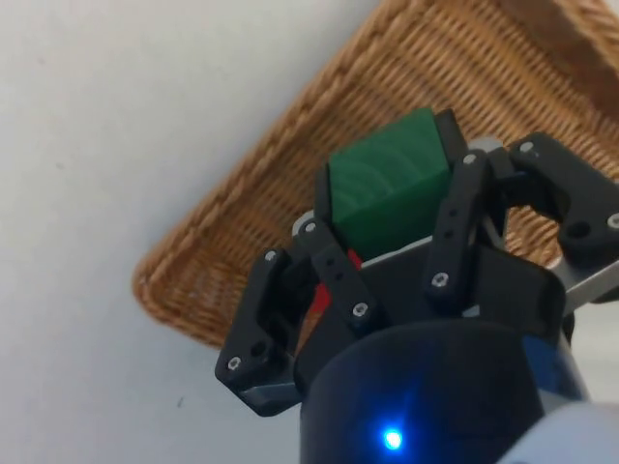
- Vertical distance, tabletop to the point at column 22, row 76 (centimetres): 0.0
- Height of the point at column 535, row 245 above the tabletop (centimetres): 3.4
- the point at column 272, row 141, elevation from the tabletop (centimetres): 6.4
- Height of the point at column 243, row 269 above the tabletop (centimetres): 1.6
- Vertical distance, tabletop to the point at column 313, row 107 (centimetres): 6.5
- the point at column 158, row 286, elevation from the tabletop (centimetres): 6.1
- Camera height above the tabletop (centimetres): 33.9
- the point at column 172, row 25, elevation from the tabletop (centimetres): 0.0
